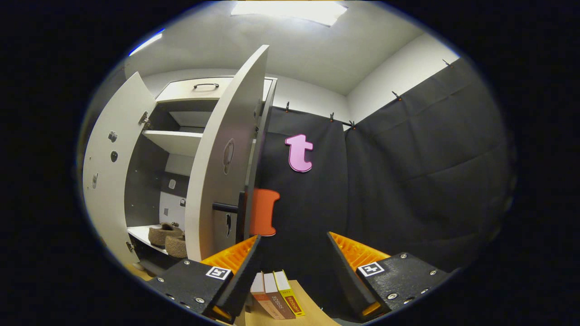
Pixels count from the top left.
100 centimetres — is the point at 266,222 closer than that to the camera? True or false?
true
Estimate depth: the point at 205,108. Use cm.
45.4
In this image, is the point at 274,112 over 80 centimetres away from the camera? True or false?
true
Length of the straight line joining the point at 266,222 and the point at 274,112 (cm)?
85.0
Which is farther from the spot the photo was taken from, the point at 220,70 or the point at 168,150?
point at 220,70
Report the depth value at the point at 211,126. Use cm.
11.7
